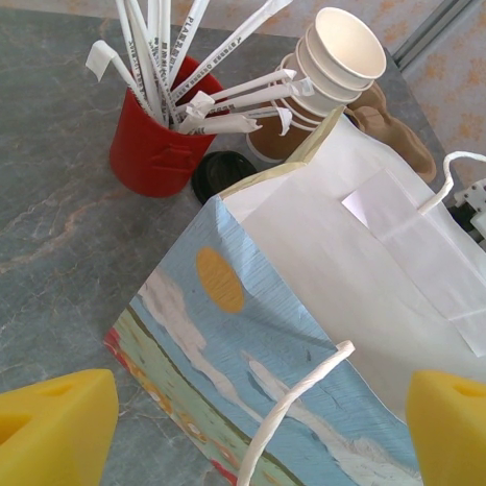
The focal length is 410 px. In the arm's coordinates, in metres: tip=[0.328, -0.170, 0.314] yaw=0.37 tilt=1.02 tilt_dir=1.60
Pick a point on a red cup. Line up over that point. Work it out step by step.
Red cup: pixel (154, 160)
Where the gripper would land: (88, 433)
Error right in the image ≈ 0.009 m
Error up in the image ≈ 0.226 m
Image right, in the arm's axes = (cos(yaw), sin(yaw)) = (cos(0.37), sin(0.37)) = (0.932, 0.362)
Image up, in the arm's axes = (-sin(yaw), cos(yaw)) = (-0.362, 0.932)
Move = error right × image right + error up × image up = 0.009 × (0.932, 0.362) + 0.226 × (-0.362, 0.932) = (-0.073, 0.214) m
Goal = tip + move = (0.328, -0.170) + (-0.073, 0.214) = (0.255, 0.044) m
Distance to move = √((-0.073)² + 0.214²) = 0.226 m
Already lined up (within 0.02 m)? 0.226 ≥ 0.02, so no
